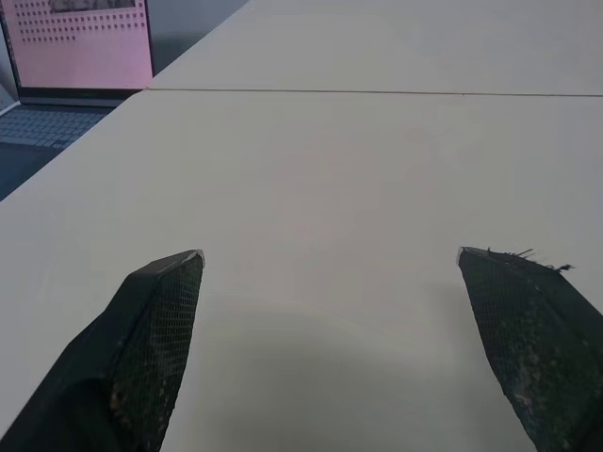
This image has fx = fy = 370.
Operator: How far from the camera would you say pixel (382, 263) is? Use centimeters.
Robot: 13.1 cm
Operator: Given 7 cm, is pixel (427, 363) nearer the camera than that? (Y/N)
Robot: N
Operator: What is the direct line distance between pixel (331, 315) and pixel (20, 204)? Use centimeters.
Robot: 18.9 cm
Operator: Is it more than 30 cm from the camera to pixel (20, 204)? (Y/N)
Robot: N
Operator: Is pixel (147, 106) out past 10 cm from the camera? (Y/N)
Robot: Y
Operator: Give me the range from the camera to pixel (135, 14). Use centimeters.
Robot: 59.7 cm
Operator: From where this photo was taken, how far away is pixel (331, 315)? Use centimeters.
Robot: 11.7 cm
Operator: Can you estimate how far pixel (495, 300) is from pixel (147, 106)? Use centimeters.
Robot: 26.5 cm
